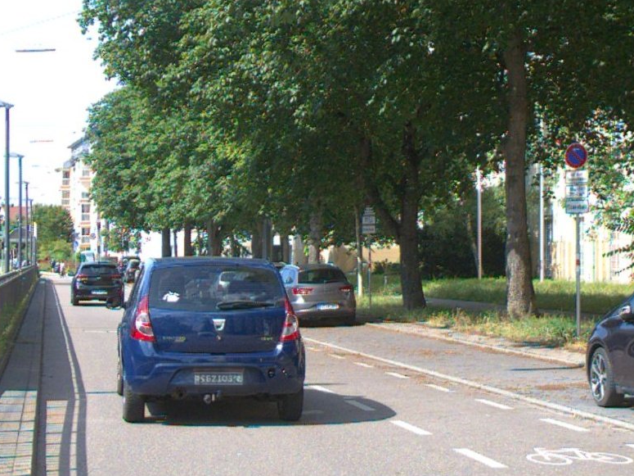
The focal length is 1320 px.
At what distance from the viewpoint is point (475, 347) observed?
74.8 feet

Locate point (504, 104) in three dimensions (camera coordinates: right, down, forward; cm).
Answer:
(384, -262, 2712)

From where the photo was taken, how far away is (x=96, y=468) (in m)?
9.38

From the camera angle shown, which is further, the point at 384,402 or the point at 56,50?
the point at 56,50

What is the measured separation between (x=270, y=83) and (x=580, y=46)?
22.8 ft

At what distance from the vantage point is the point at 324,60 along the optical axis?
28.0 m

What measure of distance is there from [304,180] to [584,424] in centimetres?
2205

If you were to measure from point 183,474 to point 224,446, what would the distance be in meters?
1.67

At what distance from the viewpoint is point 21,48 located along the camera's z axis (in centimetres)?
4438

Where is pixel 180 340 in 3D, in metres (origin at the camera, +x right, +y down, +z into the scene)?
(-1.19, 0.85, 11.54)

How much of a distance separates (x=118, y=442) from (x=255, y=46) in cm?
1996

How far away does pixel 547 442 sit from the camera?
1094cm

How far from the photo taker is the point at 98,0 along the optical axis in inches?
1247

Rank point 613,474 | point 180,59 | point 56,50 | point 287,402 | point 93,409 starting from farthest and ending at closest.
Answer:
1. point 56,50
2. point 180,59
3. point 93,409
4. point 287,402
5. point 613,474

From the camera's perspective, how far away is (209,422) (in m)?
12.3

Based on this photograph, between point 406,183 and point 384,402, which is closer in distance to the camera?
point 384,402

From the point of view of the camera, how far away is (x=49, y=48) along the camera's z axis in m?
44.7

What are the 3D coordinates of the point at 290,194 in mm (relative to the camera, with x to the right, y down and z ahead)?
(-727, -1128, 35895)

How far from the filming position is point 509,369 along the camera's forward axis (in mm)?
18357

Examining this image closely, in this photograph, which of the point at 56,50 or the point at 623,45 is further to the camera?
the point at 56,50

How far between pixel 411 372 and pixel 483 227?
5089cm

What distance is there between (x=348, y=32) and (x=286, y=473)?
59.7 ft

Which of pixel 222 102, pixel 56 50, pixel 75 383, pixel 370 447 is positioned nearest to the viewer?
pixel 370 447
